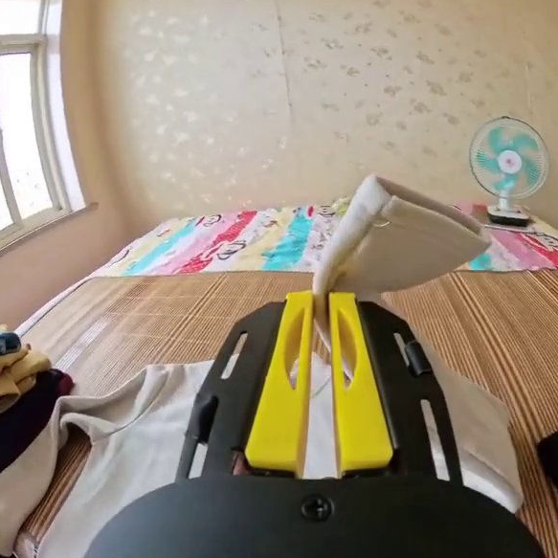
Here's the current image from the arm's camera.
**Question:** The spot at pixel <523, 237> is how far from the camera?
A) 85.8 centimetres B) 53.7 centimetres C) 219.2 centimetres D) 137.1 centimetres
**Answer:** A

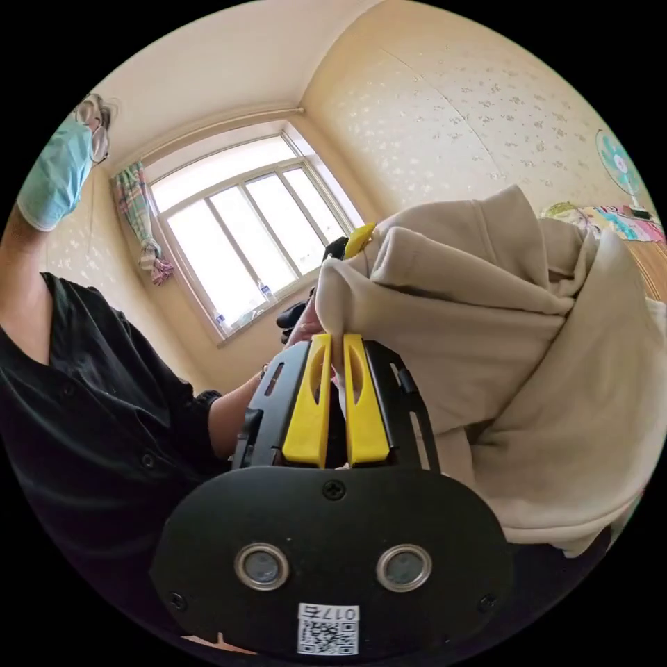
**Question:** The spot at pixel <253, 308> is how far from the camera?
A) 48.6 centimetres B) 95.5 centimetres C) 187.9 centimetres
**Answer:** C

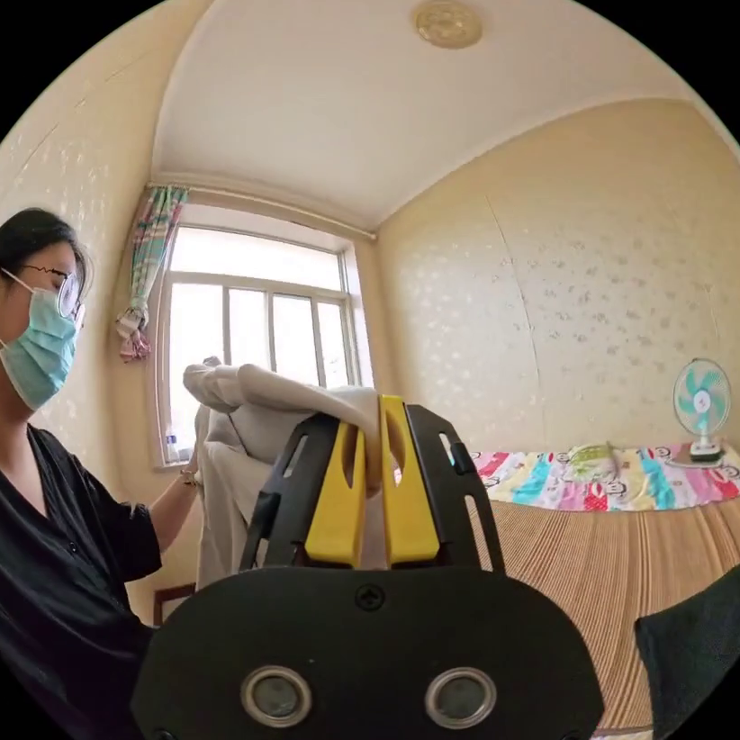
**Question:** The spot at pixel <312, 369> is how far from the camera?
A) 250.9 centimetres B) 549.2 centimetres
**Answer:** A

